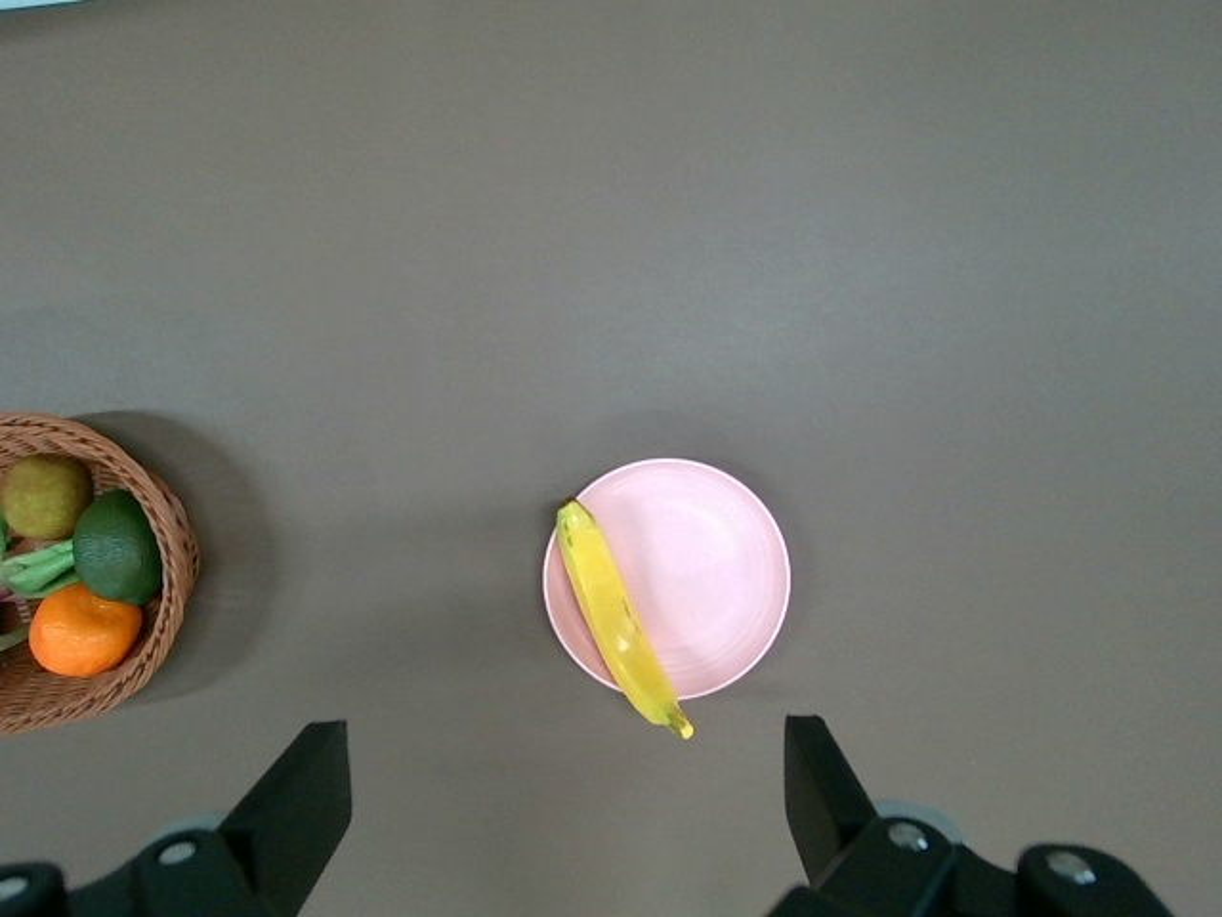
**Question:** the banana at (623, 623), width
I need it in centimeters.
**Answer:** Approximately 3.8 centimeters.

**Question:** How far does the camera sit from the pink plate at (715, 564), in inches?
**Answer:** Approximately 23.8 inches.

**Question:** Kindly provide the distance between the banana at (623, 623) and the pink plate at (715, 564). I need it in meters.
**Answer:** Approximately 0.092 meters.

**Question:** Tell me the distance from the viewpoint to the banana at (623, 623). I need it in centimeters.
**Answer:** Approximately 57.2 centimeters.

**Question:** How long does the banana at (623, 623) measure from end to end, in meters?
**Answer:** Approximately 0.183 meters.

